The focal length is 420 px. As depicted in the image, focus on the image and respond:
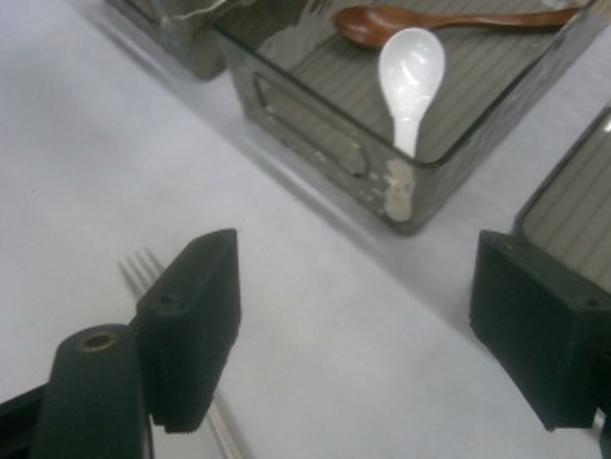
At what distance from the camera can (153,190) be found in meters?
0.276

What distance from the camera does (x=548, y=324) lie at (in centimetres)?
7.1

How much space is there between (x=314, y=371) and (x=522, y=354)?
0.153 m

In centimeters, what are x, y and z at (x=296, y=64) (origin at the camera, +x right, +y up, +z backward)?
(-0.6, 12.2, -30.7)

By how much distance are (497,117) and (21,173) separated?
0.307m

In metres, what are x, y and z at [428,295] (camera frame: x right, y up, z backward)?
(0.068, -0.037, -0.228)

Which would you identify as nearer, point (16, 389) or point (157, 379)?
point (157, 379)

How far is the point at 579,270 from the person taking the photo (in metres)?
0.224

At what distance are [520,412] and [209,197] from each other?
0.695 feet

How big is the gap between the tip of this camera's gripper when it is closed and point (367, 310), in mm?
124

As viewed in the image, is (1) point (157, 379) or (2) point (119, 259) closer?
(1) point (157, 379)

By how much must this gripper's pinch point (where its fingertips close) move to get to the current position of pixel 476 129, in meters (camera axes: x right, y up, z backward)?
(0.063, 0.051, -0.068)

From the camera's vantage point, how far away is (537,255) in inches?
3.26

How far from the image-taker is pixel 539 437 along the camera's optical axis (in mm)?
194

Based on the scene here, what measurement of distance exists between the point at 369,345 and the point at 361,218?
7.5 centimetres

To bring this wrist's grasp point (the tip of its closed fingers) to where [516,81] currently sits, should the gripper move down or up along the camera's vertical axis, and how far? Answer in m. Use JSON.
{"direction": "up", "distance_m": 0.075}

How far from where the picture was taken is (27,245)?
0.881 feet

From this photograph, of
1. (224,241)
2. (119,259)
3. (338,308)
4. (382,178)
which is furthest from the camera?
(119,259)

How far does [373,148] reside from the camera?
0.191 m

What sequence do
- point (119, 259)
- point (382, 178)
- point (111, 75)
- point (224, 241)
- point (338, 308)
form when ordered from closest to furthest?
point (224, 241)
point (382, 178)
point (338, 308)
point (119, 259)
point (111, 75)

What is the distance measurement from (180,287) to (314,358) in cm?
15.9

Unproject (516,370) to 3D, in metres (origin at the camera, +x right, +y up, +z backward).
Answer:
(0.042, -0.028, -0.080)

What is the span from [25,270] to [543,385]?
28.7 cm

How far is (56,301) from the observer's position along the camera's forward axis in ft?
0.821

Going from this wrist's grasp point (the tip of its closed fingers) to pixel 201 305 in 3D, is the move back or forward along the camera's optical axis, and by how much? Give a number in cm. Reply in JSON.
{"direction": "back", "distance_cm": 3.9}

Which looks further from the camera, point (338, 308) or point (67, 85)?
point (67, 85)

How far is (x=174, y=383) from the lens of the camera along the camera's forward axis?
0.070 metres
